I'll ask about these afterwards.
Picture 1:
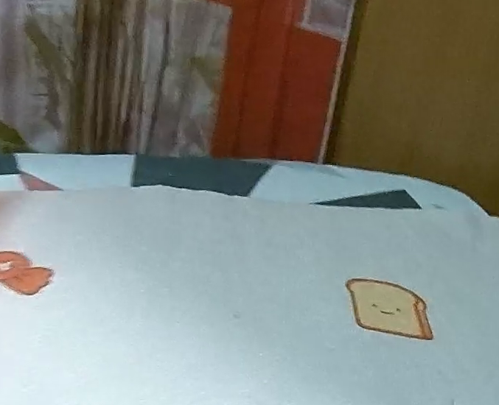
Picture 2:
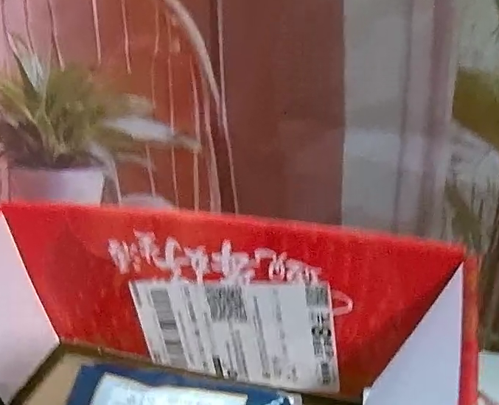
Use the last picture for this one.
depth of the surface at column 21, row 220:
367 mm.
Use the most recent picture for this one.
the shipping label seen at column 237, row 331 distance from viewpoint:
338 mm.
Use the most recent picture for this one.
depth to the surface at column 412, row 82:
456 mm.
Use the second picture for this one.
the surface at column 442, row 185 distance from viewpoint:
482 mm.
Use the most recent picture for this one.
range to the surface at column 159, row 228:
332 mm.
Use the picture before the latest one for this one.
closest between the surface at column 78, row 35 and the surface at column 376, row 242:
The surface at column 376, row 242.
